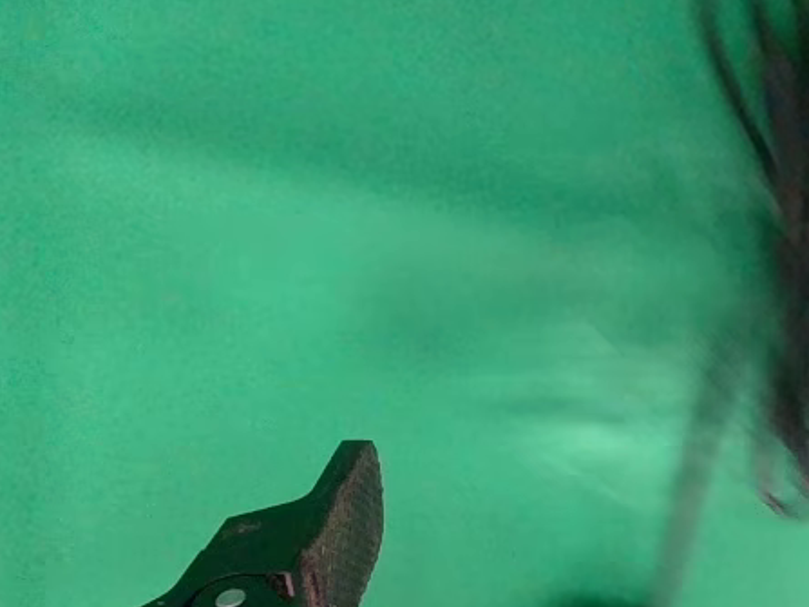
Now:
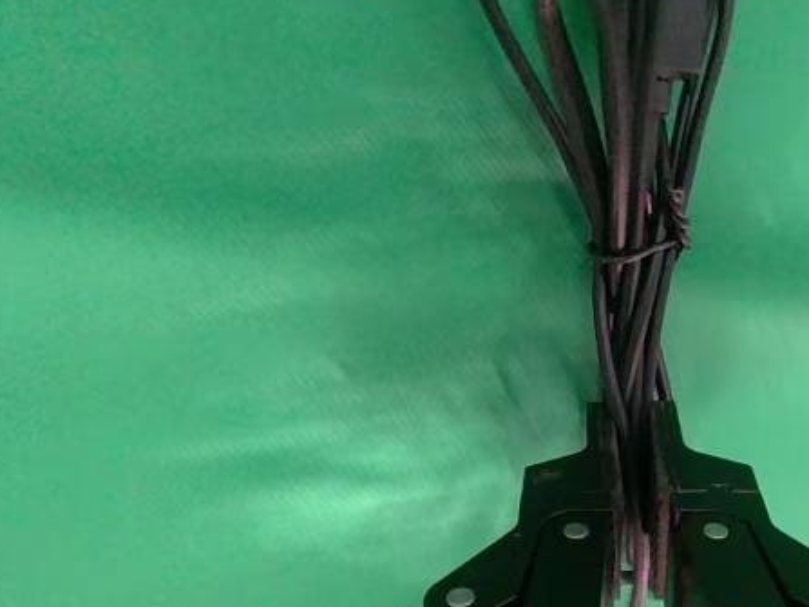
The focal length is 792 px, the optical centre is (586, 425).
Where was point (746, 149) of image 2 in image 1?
out of view
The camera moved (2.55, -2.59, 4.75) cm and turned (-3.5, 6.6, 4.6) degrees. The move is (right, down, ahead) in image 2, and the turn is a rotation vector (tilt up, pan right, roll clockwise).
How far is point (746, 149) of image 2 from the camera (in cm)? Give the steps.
Match in image 1: out of view, so can't triangulate
Estimated depth ≈ 16.5 cm
